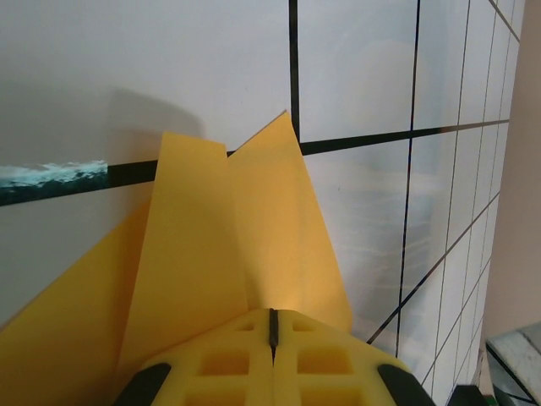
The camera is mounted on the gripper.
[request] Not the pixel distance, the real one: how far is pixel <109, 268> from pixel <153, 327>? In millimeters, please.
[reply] about 15 mm
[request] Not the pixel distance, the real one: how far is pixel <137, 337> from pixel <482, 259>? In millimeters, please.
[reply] about 482 mm
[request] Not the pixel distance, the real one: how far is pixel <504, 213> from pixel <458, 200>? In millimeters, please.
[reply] about 316 mm
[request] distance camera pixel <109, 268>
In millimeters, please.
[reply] about 62 mm
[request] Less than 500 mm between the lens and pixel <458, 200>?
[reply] yes
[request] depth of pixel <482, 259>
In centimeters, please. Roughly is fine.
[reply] about 44 cm
